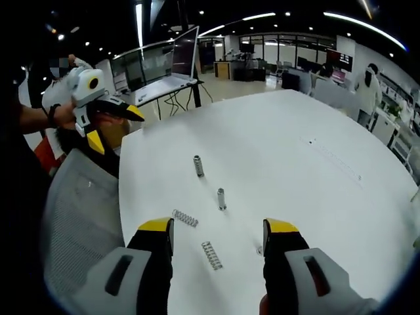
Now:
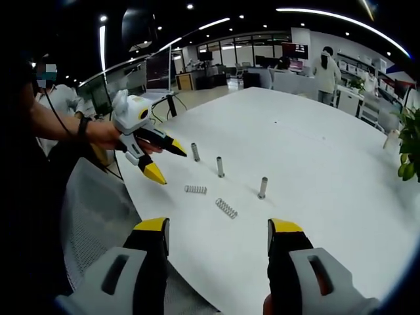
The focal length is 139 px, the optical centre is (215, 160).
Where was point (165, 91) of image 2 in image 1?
[188, 78]
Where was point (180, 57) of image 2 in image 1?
[221, 45]
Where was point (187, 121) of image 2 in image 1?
[207, 117]
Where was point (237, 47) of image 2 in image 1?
[281, 45]
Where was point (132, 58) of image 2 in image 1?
[171, 39]
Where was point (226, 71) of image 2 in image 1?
[266, 67]
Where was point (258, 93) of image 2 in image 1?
[295, 98]
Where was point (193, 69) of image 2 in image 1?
[233, 59]
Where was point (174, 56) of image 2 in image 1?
[216, 43]
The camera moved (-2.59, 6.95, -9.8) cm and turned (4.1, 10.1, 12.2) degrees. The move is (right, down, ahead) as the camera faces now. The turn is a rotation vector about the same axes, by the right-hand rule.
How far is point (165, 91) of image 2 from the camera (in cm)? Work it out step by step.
Same point in image 1: (188, 78)
Lens distortion: too large to triangulate
Depth ≈ 59.0 cm
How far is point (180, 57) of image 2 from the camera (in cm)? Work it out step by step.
Same point in image 1: (221, 45)
Lens distortion: too large to triangulate
Depth ≈ 472.1 cm
